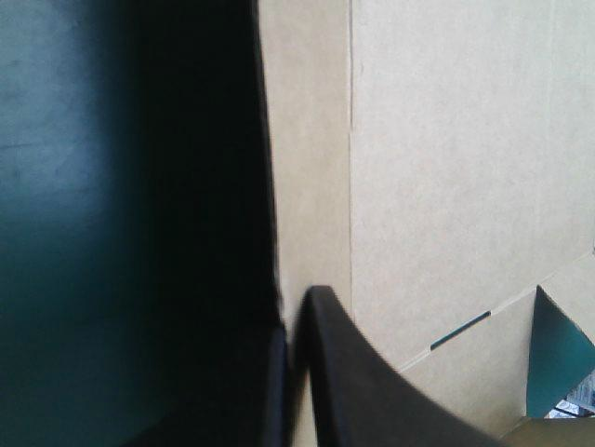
Question: I want to know how far the surface at <371, 418> is from the surface at <285, 292>. Give it in cm. Leave out the unit.
Answer: 4.2

Question: Which is farther out, the surface at <248, 426> or the surface at <285, 292>?
Answer: surface at <285, 292>

Question: camera to the surface at <312, 298> longer than camera to the surface at <90, 239>? Yes or no?
Answer: no

Question: Guess how far the surface at <458, 399> is from the lens. Give it in cm. Leave out the unit.
Answer: 27.1

Question: How far away from the viewer does the surface at <371, 418> sit? Give it in cm. Leave out the unit.
Answer: 6.4

Question: What's the depth to the surface at <116, 413>? Give it in cm. Leave out the unit.
Answer: 14.0

Question: What's the straight distance from the surface at <458, 399> over to the surface at <248, 426>? Give it in cm. Leave out the unit.
Answer: 24.8

Question: Measure how far the surface at <116, 413> and the surface at <312, 298> are from each other. Give it in cm. Leave out the unit.
Answer: 7.8

